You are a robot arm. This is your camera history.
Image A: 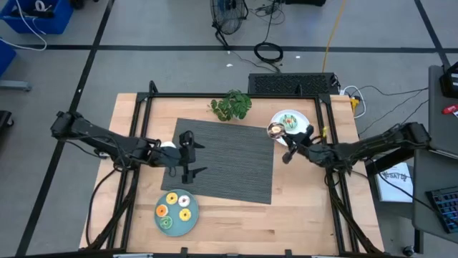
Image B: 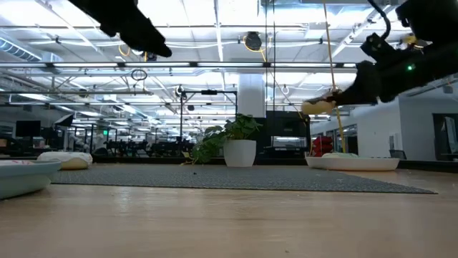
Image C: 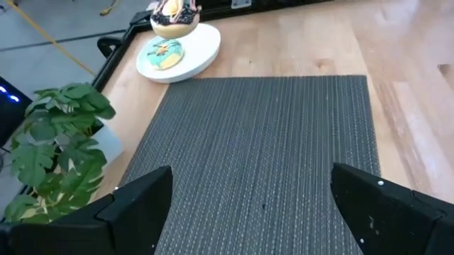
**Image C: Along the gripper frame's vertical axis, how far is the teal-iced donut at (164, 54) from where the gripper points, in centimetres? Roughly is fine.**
Just 4 cm up.

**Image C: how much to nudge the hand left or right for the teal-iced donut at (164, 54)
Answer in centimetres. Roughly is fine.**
About 15 cm left, I think.

